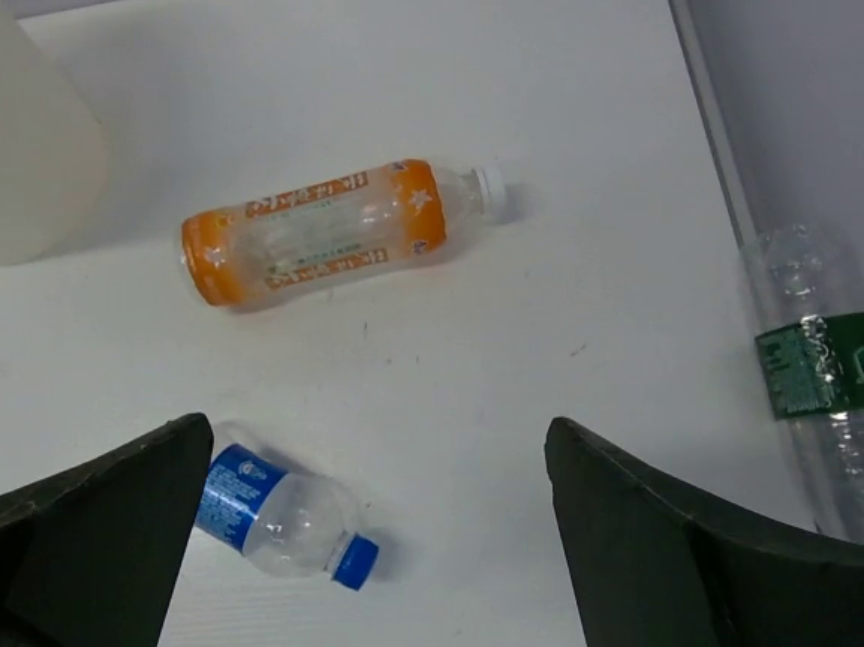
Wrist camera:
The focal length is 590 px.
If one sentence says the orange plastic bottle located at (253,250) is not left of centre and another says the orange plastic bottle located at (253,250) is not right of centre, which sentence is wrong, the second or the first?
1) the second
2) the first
2
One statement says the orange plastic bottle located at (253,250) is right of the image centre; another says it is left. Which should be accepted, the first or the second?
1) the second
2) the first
1
